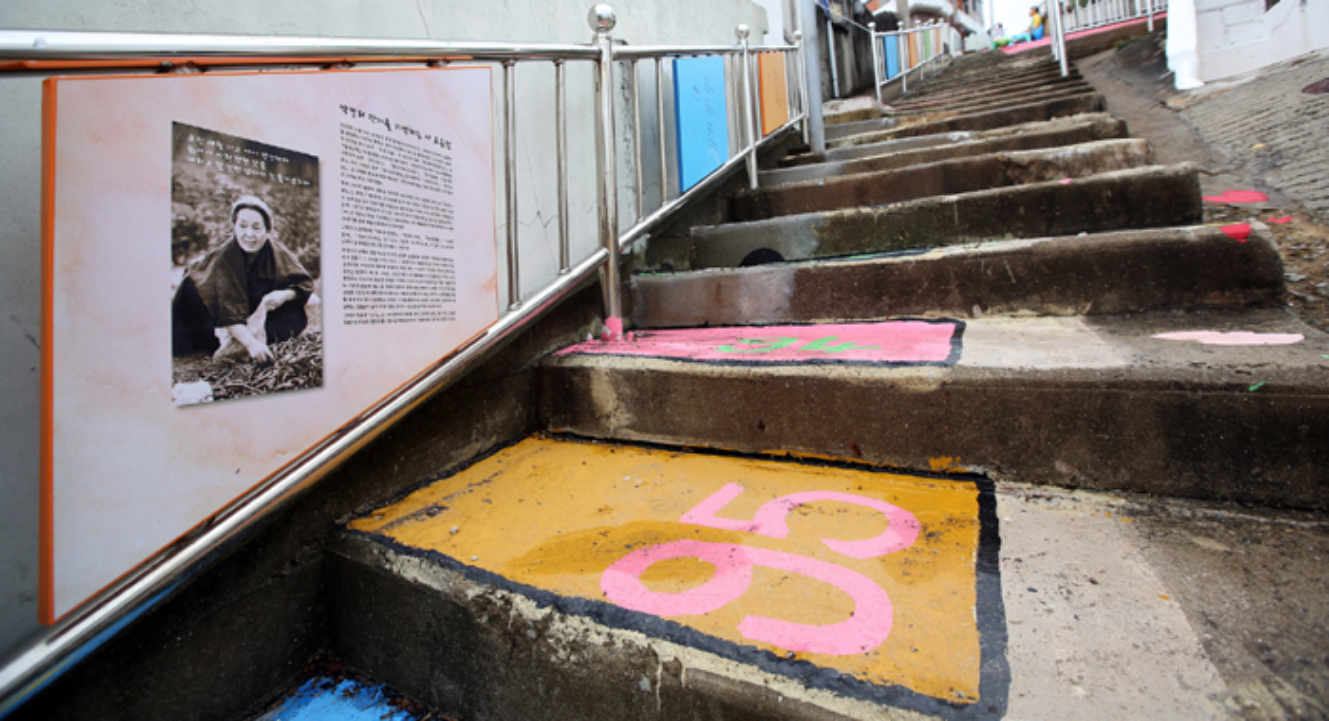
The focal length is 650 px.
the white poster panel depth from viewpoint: 0.92 meters.
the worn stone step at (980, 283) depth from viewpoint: 1.64 meters.
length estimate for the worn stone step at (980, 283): 1.61 meters.
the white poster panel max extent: 0.94 meters.
